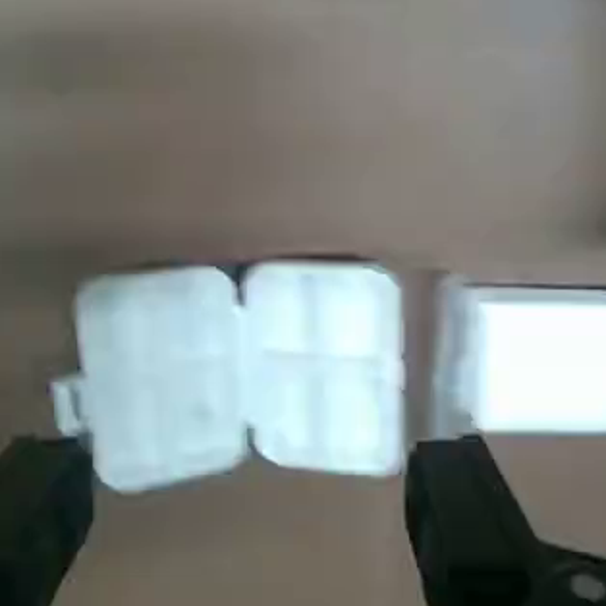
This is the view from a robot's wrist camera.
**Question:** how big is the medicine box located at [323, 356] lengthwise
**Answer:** 16.7 centimeters

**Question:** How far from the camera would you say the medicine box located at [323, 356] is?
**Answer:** 37.1 centimeters

